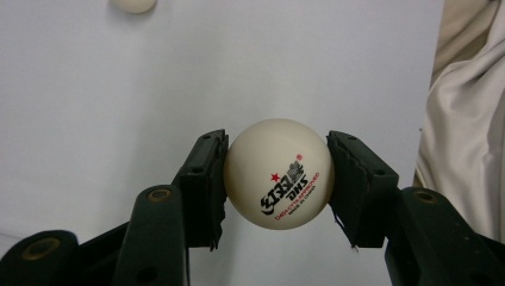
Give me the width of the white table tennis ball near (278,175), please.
about 33 mm
